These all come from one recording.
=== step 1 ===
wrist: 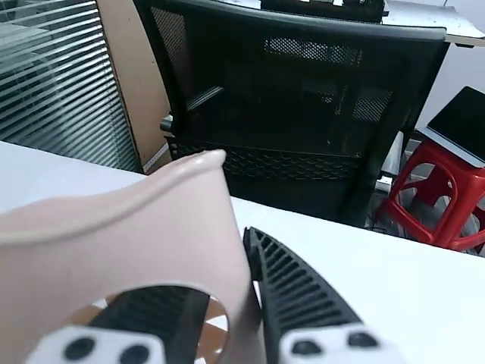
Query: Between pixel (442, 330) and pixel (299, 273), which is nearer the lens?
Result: That would be pixel (299, 273).
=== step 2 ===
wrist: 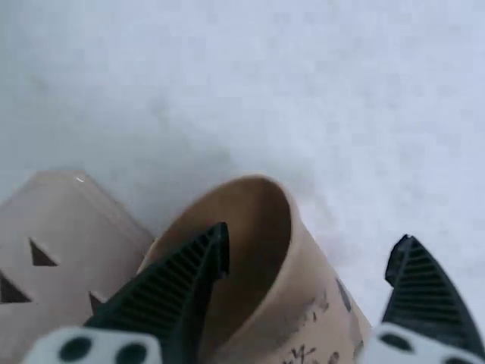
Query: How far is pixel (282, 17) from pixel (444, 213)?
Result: I'd say 12.7 cm.
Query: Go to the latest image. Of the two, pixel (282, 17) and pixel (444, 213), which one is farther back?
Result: I think pixel (444, 213).
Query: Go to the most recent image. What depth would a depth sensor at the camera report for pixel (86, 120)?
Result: Depth: 16.7 cm.
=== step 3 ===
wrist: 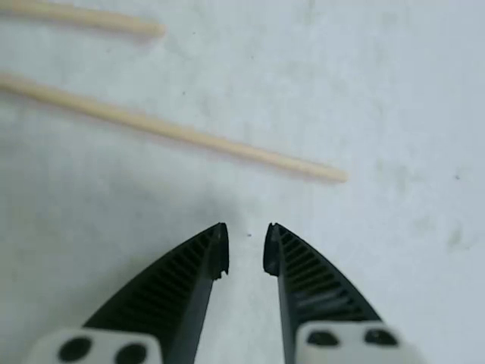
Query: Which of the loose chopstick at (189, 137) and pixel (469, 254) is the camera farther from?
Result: pixel (469, 254)
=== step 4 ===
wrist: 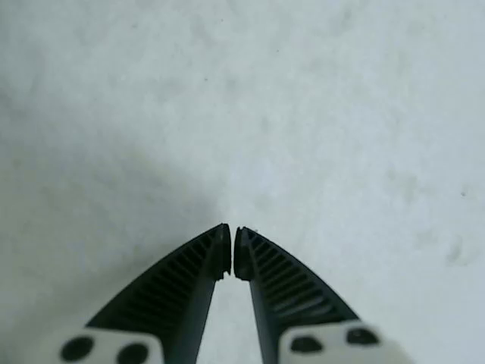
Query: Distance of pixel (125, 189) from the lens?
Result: That's 12.6 cm.
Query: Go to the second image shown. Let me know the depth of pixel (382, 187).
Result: It's roughly 17.5 cm from the lens.
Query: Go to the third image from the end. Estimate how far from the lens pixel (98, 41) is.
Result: That's 15.0 cm.
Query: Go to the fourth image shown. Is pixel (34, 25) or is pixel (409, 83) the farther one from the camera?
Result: It would be pixel (409, 83).
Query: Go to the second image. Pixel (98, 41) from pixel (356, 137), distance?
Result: That's roughly 12.2 cm.
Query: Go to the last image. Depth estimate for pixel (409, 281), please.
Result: About 17.3 cm.
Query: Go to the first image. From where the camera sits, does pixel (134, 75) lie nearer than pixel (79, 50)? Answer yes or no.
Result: No.
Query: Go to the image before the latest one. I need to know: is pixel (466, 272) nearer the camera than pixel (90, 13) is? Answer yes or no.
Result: No.
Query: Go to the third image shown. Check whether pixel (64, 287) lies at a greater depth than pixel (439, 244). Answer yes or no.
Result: No.
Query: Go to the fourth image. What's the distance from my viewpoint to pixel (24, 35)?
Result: 11.3 cm or so.
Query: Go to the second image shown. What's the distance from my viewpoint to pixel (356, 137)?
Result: Somewhere near 15.9 cm.
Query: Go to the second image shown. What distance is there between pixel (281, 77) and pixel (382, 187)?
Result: They're about 7.7 cm apart.
